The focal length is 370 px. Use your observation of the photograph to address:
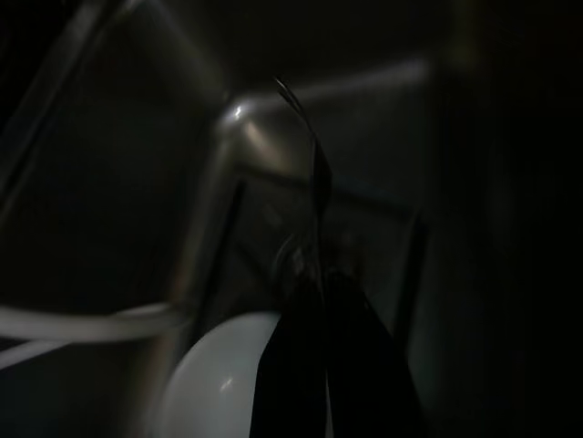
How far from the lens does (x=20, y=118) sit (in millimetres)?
297

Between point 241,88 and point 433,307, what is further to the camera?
point 241,88

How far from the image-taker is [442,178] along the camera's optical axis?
34.1 centimetres

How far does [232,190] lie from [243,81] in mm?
139

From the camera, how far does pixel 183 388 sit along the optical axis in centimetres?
31.2

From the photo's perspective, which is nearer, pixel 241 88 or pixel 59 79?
pixel 59 79

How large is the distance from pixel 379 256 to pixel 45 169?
0.294m

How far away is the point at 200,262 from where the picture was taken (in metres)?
0.410

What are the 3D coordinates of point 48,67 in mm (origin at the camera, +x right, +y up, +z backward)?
(-220, 136, -321)

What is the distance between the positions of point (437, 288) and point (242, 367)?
176 mm

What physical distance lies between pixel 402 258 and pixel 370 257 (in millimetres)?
28

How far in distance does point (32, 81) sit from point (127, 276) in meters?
0.193

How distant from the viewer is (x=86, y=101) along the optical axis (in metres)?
0.339

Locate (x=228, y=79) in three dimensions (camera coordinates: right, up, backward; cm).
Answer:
(-8.6, 17.5, -45.6)

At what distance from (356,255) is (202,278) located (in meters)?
0.171

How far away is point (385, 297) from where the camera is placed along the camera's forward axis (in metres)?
0.309

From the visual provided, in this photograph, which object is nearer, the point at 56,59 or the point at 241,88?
the point at 56,59

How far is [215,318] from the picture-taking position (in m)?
0.372

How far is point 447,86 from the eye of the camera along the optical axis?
0.386 m

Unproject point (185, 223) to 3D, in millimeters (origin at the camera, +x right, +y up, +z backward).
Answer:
(-131, -3, -430)

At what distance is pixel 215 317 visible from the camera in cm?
37.2
